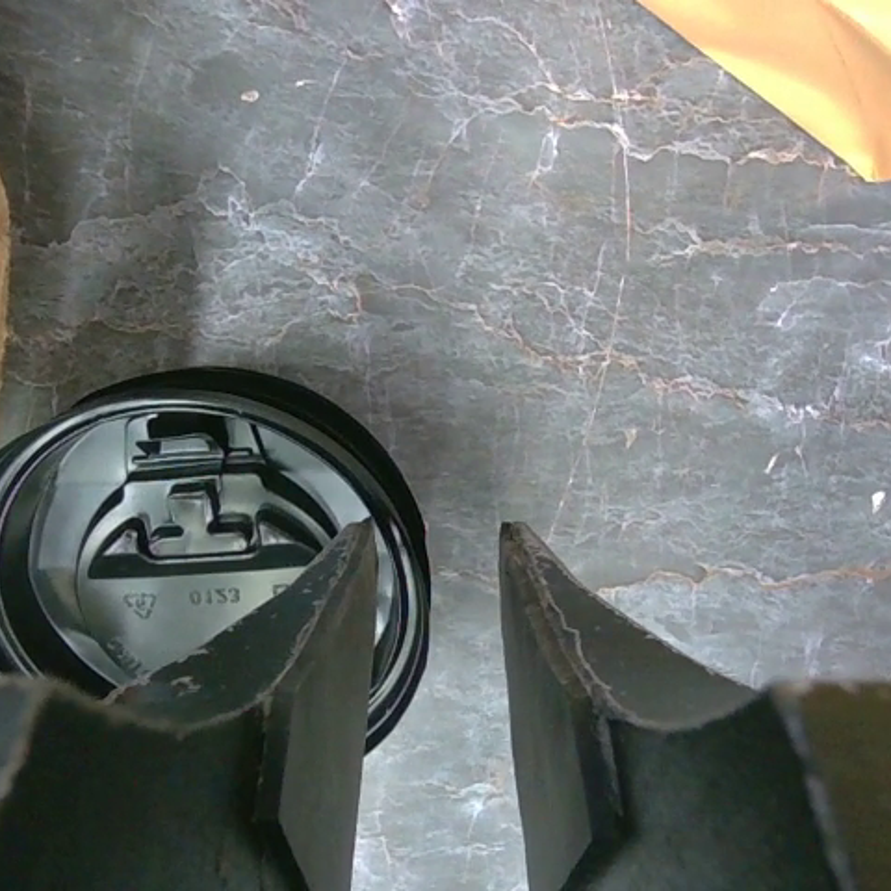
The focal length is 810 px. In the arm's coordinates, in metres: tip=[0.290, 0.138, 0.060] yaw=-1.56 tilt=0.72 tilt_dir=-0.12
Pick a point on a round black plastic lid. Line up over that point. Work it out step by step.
Round black plastic lid: pixel (151, 511)
Where the gripper would land: (415, 480)
Gap right in the picture ≈ -0.056 m
Gap up in the picture ≈ 0.002 m
Picture right, in the arm's axes = (cos(yaw), sin(yaw)) = (cos(-1.56), sin(-1.56)) = (0.011, -1.000)
Picture up, in the arm's axes = (-sin(yaw), cos(yaw)) = (1.000, 0.011)
Move = gap right × picture right + gap up × picture up = -0.056 × (0.011, -1.000) + 0.002 × (1.000, 0.011) = (0.001, 0.056) m
New position = tip + move = (0.290, 0.138) + (0.001, 0.056) = (0.291, 0.194) m
Length of the move = √(0.001² + 0.056²) = 0.056 m
Already lined up (within 0.02 m)? 0.056 ≥ 0.02, so no
